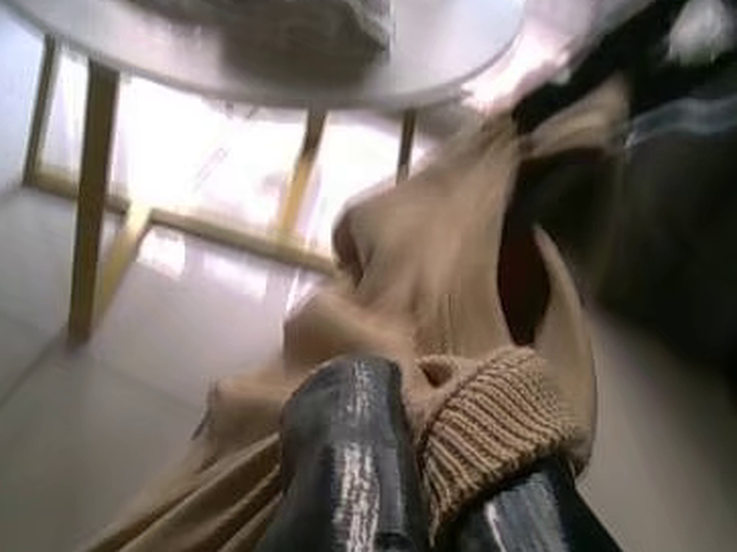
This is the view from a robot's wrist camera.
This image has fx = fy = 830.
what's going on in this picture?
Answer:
a gripper with dark, shiny fingers is at a piece of tan fabric with a ribbed part, near a round pale table on a glossy floor.
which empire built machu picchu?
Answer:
the inca empire built it in the 15th century.
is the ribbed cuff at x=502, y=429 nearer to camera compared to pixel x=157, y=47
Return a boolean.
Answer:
True
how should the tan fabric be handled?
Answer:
grip it gently and don't let it snag
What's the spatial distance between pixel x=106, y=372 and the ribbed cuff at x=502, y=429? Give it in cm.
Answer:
From pixel x=106, y=372 to the ribbed cuff at x=502, y=429 it is 93.6 centimeters.
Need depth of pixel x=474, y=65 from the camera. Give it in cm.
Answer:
Pixel x=474, y=65 appears at a camera distance of 78.3 centimeters.
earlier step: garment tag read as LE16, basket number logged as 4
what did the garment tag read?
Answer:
LE16
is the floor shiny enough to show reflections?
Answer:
yes, it's glossy
